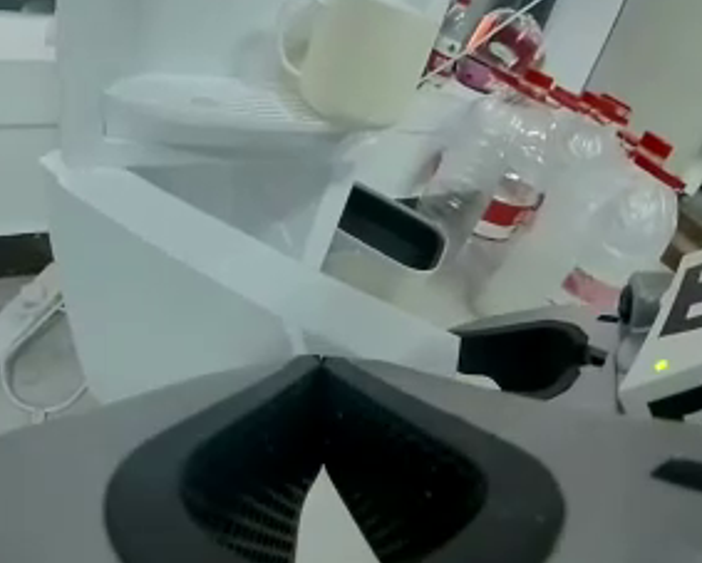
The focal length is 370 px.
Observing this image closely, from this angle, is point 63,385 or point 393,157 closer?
point 63,385

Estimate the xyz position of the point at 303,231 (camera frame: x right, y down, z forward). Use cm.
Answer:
(-5.9, -6.1, 46.8)

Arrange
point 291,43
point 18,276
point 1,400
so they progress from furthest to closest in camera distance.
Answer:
point 18,276, point 1,400, point 291,43

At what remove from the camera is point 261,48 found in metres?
0.24

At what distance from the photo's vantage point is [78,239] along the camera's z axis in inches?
8.51

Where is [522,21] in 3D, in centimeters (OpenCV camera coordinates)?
(53.1, -73.3, 88.1)

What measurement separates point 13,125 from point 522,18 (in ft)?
4.10

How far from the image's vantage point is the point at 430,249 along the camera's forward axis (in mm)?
720

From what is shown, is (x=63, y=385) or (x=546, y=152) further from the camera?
(x=546, y=152)

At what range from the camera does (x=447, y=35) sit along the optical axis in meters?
0.74

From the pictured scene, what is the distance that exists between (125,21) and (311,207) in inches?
11.71

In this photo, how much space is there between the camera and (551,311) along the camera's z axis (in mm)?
209

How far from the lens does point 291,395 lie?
0.10 m

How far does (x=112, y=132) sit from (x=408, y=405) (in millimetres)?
237

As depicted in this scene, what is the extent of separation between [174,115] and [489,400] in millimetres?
221

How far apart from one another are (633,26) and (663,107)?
0.29 m

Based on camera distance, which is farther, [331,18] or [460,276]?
[460,276]

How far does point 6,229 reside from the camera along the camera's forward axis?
1.475 feet

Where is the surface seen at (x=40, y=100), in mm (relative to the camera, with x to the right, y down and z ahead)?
(-404, -211, 352)

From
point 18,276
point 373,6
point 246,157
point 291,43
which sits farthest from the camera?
point 18,276

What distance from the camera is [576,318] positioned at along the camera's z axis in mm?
193

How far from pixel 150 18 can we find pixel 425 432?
0.27 metres

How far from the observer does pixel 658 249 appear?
2.032 feet
